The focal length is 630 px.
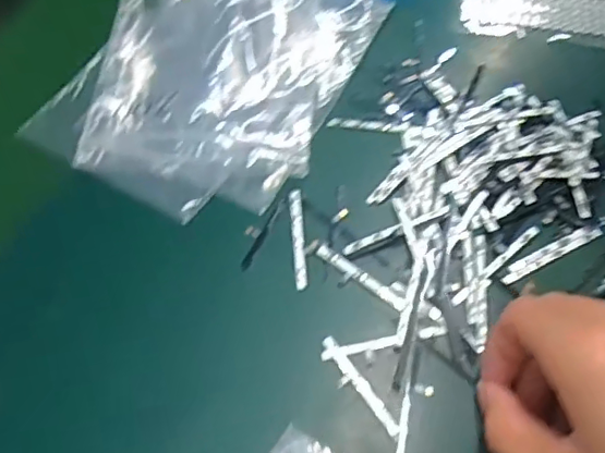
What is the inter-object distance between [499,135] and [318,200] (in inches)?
4.34

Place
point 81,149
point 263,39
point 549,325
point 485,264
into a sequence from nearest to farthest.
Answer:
point 549,325, point 485,264, point 81,149, point 263,39

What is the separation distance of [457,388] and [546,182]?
0.13 m

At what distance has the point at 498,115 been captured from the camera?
37.1 cm

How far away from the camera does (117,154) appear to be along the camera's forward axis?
0.36m

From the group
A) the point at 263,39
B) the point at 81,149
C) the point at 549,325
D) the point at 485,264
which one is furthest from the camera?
the point at 263,39

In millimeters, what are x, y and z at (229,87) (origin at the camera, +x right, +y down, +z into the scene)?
(-43, -81, 371)

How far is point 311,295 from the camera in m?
0.32

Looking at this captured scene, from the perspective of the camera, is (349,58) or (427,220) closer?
(427,220)

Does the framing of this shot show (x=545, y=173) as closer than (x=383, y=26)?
Yes

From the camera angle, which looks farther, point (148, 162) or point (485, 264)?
point (148, 162)

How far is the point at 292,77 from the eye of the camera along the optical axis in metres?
0.38

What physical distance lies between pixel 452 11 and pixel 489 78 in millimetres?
66

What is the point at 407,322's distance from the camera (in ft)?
0.98

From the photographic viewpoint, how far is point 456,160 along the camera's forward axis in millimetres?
352

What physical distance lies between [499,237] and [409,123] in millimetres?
91

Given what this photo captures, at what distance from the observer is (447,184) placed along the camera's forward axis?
0.34m

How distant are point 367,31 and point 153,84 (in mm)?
141

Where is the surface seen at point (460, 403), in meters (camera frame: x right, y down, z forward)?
(0.071, 0.080, 0.285)

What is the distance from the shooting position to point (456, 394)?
287mm

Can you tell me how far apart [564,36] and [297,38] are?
175mm

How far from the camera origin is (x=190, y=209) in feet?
1.14

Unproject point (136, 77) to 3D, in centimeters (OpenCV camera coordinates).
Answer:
(-10.1, -9.1, 38.6)
